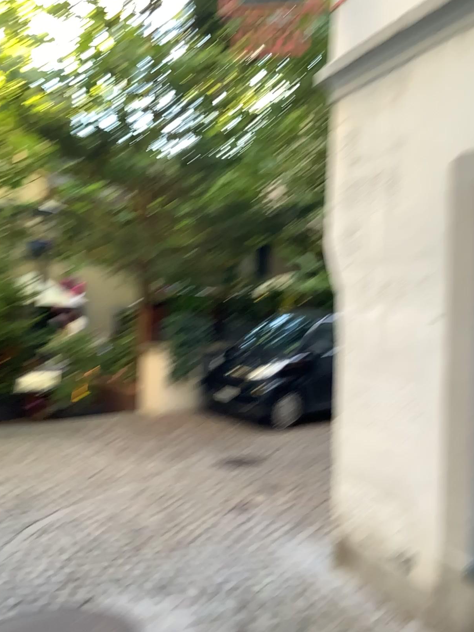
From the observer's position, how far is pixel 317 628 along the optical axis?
283cm

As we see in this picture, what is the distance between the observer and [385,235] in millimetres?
3319

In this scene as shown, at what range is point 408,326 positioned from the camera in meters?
3.12

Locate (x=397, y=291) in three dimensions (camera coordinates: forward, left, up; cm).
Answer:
(322, -82, 13)

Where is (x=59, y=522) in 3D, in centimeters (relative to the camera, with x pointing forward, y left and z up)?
(429, 120, -140)

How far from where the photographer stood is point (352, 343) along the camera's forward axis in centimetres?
356

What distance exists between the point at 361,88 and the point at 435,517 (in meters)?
2.31

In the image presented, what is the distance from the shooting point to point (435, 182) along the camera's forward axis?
293 centimetres

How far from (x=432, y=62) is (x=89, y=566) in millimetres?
3230

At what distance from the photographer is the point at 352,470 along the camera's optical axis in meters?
3.57

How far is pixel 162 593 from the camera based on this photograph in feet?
10.6

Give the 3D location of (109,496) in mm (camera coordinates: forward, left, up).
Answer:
(4863, 977, -1383)

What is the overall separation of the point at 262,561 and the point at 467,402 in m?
1.63

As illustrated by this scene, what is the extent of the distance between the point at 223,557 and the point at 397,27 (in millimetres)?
3054

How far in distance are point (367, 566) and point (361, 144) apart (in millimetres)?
2327

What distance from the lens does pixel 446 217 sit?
9.33 ft

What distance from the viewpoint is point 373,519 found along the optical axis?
133 inches
